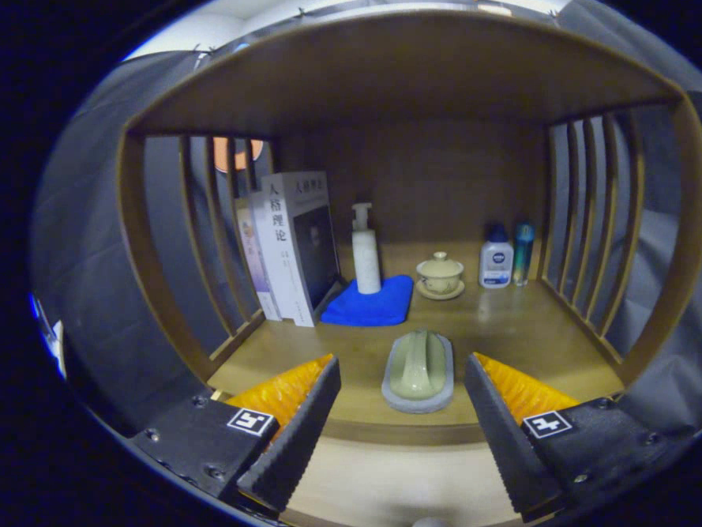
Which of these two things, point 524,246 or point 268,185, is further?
point 524,246

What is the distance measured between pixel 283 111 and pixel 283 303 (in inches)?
12.66

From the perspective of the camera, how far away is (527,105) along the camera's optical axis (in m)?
0.203

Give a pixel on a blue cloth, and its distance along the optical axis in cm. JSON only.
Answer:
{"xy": [369, 304], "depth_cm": 40.4}

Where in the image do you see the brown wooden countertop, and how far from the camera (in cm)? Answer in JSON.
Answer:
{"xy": [521, 328], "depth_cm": 28.8}

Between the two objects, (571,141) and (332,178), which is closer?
(571,141)

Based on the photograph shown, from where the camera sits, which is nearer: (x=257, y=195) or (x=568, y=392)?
(x=568, y=392)

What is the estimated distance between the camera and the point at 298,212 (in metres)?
0.356

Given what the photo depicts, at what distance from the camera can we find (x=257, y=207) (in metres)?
0.335

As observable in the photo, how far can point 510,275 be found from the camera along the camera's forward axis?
39.6 cm

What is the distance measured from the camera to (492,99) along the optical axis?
0.211 m

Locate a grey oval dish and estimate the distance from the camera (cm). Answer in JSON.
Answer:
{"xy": [418, 371], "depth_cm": 20.9}

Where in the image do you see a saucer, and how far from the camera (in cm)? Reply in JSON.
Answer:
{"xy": [450, 295], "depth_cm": 39.6}

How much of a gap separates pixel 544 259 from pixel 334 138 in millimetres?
468

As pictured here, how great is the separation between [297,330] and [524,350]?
0.329 m

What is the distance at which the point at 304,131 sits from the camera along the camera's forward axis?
0.400 meters

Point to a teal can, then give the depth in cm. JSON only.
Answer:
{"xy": [523, 253], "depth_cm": 37.9}

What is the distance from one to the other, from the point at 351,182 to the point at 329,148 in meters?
0.086

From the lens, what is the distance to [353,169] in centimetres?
42.7

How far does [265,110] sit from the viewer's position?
246 millimetres

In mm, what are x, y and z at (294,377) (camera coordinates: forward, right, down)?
(121, -34, 68)

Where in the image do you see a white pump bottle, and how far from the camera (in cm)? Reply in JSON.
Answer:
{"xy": [366, 249], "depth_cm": 43.8}

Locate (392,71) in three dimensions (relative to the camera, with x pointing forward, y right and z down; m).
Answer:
(0.166, 0.023, -0.203)
